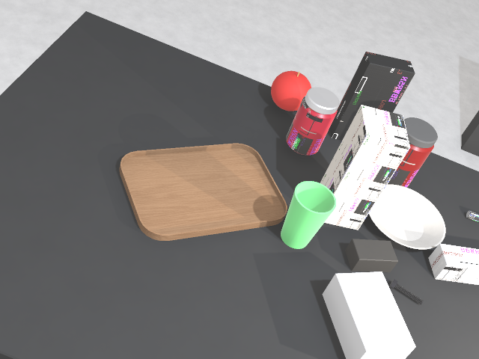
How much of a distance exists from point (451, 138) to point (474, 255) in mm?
1791

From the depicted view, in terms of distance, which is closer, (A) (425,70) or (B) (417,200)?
(B) (417,200)

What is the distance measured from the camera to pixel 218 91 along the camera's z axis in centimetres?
121.8

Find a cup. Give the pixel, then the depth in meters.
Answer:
(304,218), 0.937 meters

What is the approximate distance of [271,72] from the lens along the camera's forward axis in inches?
106.26

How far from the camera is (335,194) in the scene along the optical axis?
1003 mm

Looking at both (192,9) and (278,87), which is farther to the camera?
(192,9)

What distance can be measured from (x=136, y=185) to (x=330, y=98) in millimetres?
366

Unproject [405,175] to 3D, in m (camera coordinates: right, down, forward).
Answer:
(0.290, -0.007, 1.122)

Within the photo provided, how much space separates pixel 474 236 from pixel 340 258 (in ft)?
0.936

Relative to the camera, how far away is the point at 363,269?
3.268 ft

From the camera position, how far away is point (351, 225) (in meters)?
1.053

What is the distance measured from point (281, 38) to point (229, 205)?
2.022m

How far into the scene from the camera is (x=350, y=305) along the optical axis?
876mm

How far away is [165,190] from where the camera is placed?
1.001 metres

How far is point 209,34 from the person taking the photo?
2.767m

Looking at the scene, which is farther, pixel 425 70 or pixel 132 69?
pixel 425 70

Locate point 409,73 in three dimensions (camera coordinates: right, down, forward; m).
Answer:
(0.295, -0.184, 1.111)
